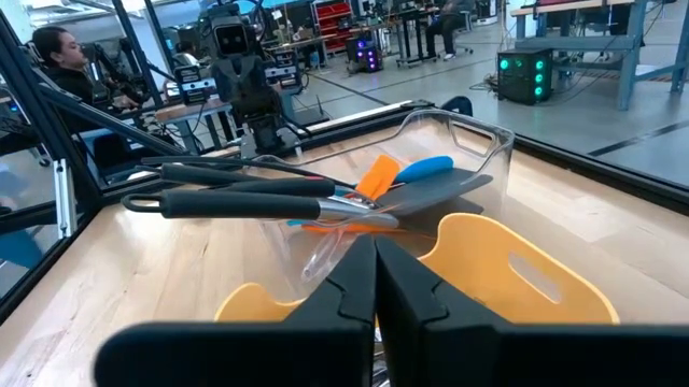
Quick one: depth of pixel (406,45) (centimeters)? 483.2 centimeters
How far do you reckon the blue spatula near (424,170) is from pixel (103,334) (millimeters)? 379 millimeters
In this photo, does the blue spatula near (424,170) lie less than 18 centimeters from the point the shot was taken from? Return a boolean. false
